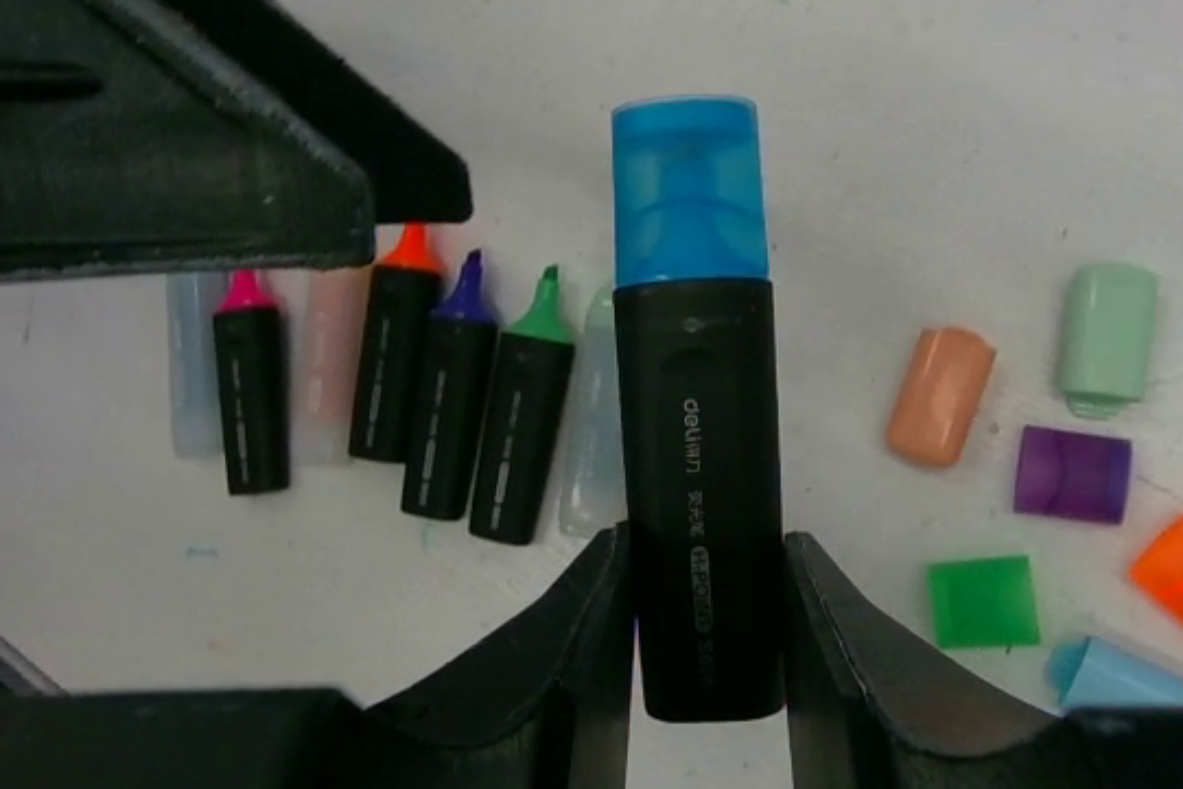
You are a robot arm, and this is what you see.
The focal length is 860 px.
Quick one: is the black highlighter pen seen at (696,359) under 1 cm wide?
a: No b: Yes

a

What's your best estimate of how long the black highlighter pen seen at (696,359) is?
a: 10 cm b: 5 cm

a

